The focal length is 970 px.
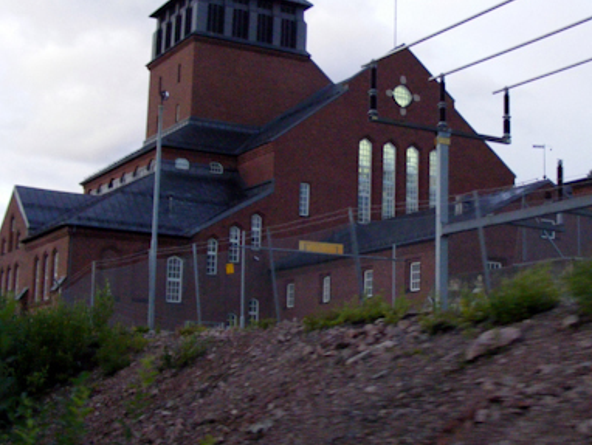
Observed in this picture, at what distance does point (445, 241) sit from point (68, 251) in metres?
50.3

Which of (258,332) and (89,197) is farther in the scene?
(89,197)

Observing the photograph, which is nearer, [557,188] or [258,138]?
[557,188]

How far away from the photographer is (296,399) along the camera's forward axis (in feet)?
38.7

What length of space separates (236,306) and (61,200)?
47.3 meters

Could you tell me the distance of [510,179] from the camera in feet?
231

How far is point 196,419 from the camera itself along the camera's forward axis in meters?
13.0

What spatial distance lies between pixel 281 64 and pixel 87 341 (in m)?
59.3

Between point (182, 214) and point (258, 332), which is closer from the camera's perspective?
point (258, 332)

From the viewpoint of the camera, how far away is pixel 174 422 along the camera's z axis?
13.6 metres

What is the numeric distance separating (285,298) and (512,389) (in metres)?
20.0

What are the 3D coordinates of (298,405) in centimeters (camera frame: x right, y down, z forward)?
(3, 214, 1148)

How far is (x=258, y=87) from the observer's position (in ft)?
253

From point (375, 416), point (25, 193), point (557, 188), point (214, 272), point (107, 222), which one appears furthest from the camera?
point (25, 193)

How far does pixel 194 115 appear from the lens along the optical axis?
74.9 metres

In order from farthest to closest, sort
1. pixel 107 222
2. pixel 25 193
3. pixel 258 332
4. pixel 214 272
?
1. pixel 25 193
2. pixel 107 222
3. pixel 214 272
4. pixel 258 332

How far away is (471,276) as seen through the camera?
13.1 m

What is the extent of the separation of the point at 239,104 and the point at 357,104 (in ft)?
40.4

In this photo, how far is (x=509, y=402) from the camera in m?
8.49

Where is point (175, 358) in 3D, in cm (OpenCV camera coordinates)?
(-209, 237, 1715)

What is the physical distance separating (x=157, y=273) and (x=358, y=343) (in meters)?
22.9

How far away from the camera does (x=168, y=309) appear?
33.5m

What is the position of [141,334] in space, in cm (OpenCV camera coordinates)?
(-360, 260, 2306)
